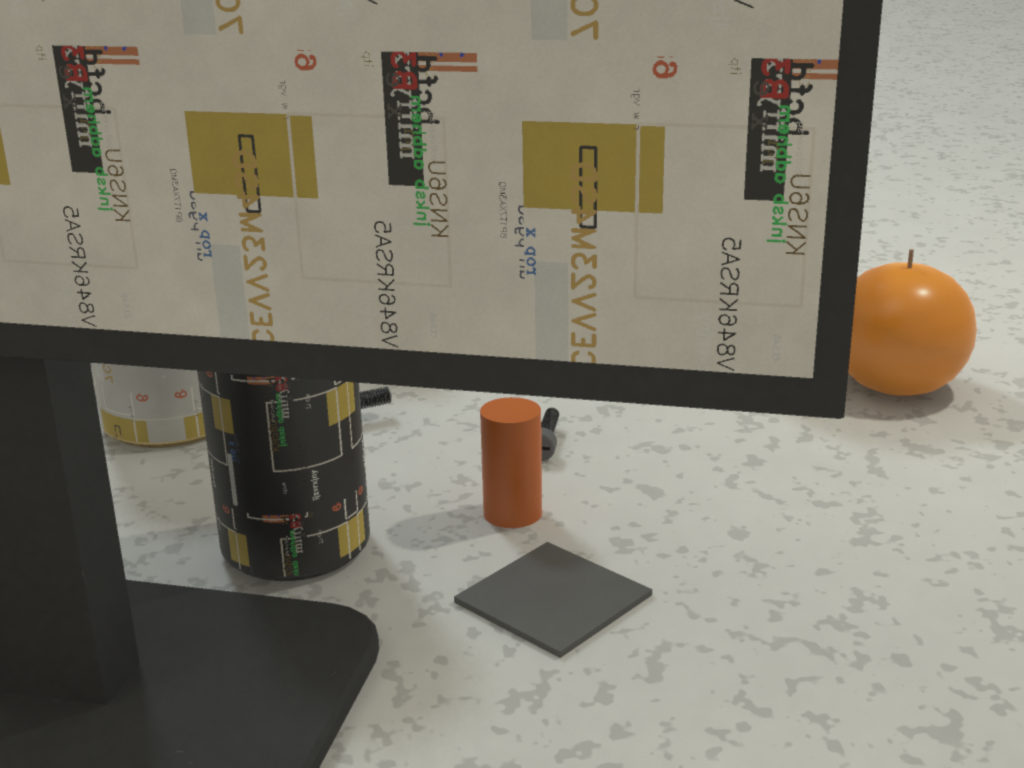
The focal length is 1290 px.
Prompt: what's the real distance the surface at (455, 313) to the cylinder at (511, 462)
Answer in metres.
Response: 0.225

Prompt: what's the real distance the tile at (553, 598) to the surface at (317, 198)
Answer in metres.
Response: 0.235

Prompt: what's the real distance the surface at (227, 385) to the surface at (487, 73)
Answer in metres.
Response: 0.228

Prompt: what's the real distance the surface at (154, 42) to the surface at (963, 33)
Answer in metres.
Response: 1.699

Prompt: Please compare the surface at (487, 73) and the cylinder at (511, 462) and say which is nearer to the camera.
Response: surface at (487, 73)

